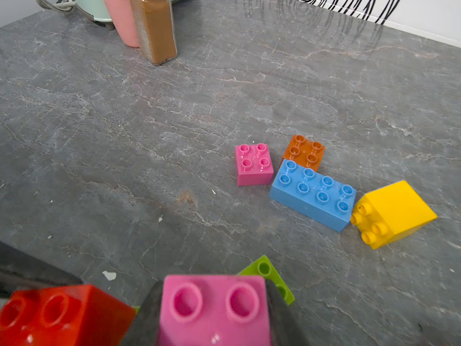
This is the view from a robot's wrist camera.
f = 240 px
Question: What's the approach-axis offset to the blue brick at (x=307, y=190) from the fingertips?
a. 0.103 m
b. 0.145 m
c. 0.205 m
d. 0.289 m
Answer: a

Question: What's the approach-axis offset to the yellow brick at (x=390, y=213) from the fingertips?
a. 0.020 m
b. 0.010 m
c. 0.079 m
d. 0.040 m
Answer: c

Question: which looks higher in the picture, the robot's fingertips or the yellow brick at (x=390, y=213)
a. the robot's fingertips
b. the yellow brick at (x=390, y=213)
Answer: b

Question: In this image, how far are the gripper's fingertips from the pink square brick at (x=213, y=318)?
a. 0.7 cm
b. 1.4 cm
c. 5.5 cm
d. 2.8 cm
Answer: d

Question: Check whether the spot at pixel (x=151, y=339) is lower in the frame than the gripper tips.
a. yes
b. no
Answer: a

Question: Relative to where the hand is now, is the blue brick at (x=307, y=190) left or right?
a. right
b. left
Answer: a

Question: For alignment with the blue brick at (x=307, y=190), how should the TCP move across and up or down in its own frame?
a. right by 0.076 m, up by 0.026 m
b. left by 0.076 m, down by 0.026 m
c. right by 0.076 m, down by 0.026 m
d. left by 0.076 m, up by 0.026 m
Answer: c

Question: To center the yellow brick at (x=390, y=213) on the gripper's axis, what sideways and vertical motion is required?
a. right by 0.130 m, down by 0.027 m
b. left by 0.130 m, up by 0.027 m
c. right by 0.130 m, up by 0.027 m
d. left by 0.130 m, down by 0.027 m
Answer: a

